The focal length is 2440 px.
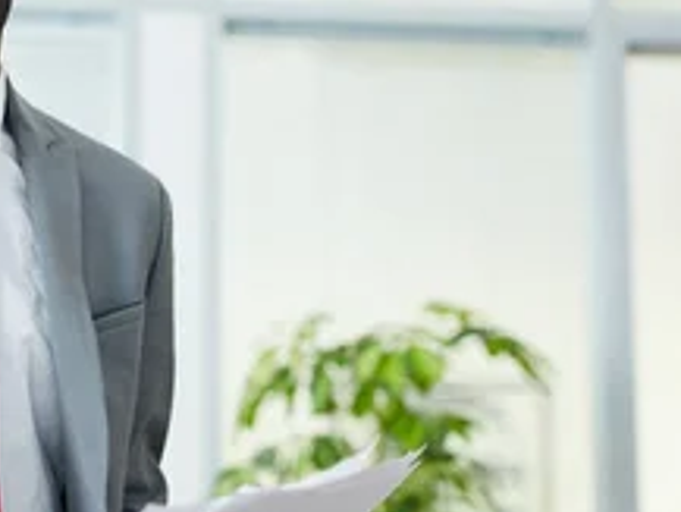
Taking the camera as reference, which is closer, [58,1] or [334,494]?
[334,494]

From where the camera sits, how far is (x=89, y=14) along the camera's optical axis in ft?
15.3

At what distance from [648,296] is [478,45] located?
23.4 inches

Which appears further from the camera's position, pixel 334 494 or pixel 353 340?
pixel 353 340

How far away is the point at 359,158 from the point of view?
4.73 m

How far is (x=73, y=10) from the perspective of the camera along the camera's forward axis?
4.64 metres

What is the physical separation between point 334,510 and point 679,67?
11.4 ft

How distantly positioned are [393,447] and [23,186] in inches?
98.9

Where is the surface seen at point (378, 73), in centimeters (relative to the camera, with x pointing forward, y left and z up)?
(479, -7, 36)

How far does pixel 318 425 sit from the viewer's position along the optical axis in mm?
4451

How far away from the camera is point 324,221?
4678 mm

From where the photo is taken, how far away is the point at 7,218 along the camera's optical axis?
5.95 ft

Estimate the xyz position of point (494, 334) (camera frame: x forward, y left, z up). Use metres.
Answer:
(4.31, -0.27, -0.14)

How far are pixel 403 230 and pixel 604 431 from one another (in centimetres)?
54

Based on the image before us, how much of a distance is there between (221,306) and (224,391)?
0.55 feet

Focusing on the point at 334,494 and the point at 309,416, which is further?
the point at 309,416

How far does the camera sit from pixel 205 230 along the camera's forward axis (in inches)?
180

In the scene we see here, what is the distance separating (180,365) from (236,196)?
1.19ft

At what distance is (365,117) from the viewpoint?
15.6ft

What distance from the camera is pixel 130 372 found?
6.06ft

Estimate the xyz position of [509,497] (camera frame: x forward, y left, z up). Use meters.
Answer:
(4.60, -0.32, -0.46)
